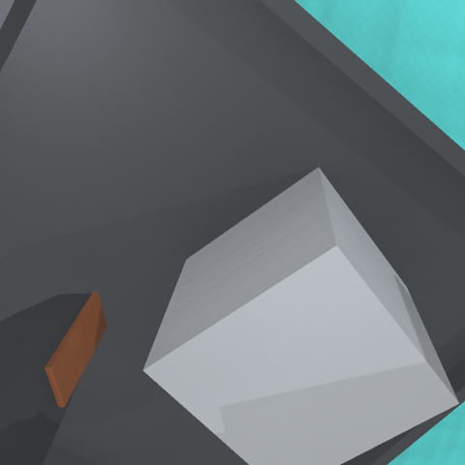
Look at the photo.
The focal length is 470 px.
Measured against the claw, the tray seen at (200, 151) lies left.
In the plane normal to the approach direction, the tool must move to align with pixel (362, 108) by 0.2 inches right and 1.3 inches up.
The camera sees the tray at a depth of 4.3 inches.
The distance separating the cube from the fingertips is 0.7 inches.
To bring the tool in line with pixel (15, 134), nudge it left.
